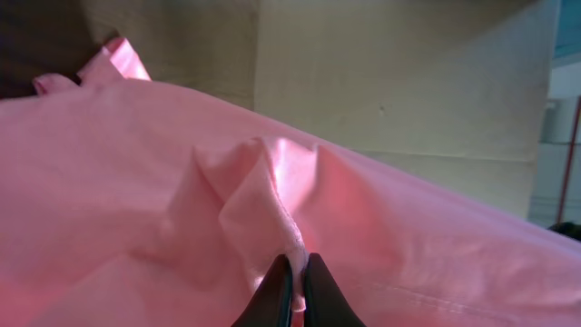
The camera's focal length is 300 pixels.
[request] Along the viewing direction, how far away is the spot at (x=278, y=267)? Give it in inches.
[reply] Around 3.2 inches.
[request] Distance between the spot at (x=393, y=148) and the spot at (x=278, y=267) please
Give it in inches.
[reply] They're about 31.2 inches apart.
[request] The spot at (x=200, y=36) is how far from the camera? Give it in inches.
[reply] About 19.8 inches.
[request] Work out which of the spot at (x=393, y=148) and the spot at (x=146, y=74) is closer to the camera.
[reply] The spot at (x=146, y=74) sits closer.
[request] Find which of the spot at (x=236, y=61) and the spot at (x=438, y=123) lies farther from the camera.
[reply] Looks like the spot at (x=438, y=123).
